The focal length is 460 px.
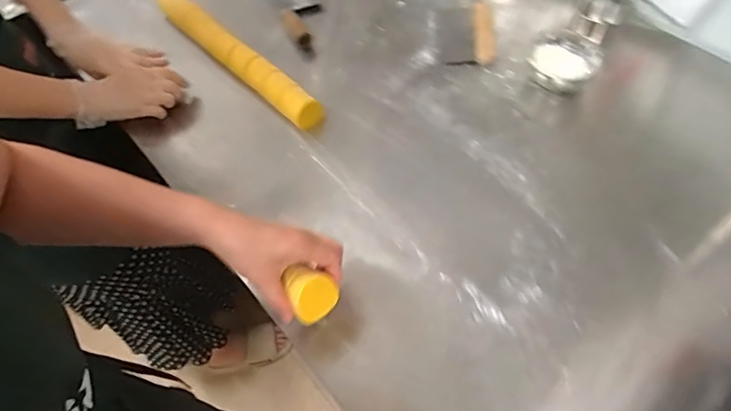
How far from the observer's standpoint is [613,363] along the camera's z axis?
0.763 m

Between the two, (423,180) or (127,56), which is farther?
(127,56)

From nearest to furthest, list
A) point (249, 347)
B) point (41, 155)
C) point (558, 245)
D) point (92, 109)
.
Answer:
point (41, 155), point (558, 245), point (92, 109), point (249, 347)

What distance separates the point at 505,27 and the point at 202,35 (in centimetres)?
56.5

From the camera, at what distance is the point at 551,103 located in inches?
27.77

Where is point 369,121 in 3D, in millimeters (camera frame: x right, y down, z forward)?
(8, -134, 725)

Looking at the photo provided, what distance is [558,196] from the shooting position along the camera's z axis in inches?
24.31

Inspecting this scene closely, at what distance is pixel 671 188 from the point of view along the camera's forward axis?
0.590 meters

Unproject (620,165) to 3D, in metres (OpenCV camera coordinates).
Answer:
(0.371, -0.058, 0.632)

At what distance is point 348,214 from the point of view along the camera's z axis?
0.644 m

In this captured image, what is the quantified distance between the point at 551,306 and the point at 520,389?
0.338ft

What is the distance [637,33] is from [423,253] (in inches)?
22.61

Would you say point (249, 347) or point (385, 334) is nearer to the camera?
point (385, 334)

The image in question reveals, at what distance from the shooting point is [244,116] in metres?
0.770

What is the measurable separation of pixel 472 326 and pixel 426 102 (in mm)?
376

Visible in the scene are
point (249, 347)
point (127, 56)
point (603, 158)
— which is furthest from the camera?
point (249, 347)

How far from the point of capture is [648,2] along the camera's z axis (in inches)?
29.27

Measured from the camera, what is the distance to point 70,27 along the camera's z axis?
773 mm

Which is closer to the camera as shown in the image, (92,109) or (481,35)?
(92,109)

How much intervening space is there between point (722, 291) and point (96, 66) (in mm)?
1005

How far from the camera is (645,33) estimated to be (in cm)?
76.2

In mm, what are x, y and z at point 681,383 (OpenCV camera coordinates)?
(499, 282, 683)

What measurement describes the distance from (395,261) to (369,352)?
4.74 inches
